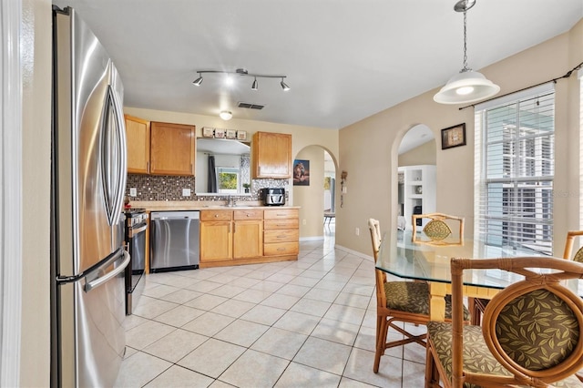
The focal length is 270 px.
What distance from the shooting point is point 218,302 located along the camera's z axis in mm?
2723

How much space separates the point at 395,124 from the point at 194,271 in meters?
3.60

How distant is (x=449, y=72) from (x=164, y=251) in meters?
4.12

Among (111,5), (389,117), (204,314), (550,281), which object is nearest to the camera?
(550,281)

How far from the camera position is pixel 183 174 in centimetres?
421

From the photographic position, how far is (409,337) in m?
1.74

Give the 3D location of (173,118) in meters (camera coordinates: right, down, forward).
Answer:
(-1.90, -1.21, 4.36)

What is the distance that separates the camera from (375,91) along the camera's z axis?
11.4 ft

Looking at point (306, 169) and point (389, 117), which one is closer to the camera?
point (389, 117)

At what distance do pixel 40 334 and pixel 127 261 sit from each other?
2.57 ft

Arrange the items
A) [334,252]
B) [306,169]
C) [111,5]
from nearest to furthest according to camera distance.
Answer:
[111,5] → [334,252] → [306,169]

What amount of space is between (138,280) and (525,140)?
398cm

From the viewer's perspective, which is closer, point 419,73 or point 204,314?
point 204,314

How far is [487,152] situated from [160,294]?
3778 mm

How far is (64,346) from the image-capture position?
1.04 m

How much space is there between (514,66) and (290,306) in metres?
3.11

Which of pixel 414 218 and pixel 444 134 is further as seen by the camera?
pixel 444 134

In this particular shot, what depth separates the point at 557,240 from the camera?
7.14 ft

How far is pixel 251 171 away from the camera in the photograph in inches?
190

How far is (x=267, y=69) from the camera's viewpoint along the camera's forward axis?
112 inches

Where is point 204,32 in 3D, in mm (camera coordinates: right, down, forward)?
(-713, -1325, 2213)

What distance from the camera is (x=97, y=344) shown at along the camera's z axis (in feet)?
4.05

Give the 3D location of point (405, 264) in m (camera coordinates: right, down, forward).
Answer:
(0.64, 0.40, 1.52)
